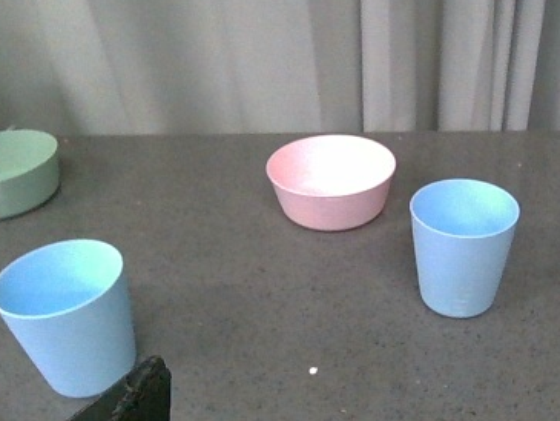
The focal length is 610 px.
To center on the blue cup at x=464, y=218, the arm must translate right.
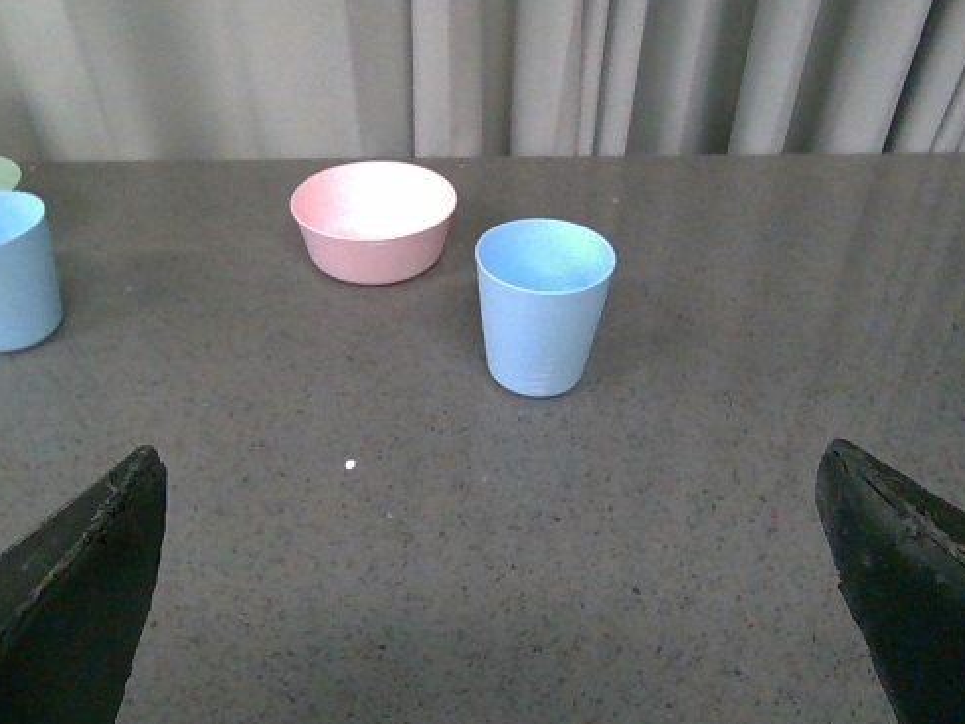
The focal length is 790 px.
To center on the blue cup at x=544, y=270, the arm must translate right.
